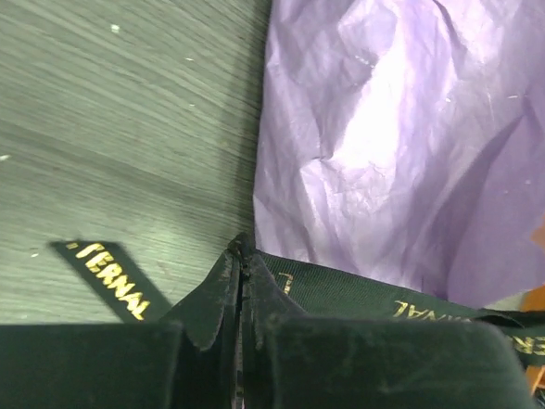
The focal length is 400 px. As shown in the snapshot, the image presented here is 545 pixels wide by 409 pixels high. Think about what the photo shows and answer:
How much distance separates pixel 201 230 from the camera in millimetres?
222

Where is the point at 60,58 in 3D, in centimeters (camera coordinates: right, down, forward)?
(-8.8, -6.1, 16.1)

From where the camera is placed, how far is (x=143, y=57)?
0.594 feet

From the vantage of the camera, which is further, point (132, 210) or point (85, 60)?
point (132, 210)

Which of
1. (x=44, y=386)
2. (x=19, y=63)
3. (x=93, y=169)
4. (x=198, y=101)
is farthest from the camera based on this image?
(x=198, y=101)

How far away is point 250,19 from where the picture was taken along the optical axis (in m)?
0.209

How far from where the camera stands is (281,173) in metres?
0.205

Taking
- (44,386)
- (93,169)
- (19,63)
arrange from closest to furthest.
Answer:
(44,386), (19,63), (93,169)

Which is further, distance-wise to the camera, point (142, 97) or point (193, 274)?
point (193, 274)

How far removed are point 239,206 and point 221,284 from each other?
0.425ft

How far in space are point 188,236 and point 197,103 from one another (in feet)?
0.234

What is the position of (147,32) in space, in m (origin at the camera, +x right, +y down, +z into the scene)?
(-0.057, -0.078, 0.180)

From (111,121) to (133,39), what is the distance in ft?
0.124

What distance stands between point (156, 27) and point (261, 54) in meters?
0.060

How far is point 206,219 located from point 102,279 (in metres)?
0.063

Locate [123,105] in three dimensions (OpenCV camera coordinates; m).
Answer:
(-0.069, -0.046, 0.181)

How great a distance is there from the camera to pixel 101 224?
0.188 meters

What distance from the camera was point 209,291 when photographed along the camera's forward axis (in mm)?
100

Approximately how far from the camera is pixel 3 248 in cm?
16.5

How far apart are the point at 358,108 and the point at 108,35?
0.388 feet

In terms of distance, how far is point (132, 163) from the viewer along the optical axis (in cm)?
19.0

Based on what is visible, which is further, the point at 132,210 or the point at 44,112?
the point at 132,210

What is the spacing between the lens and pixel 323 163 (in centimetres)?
19.7
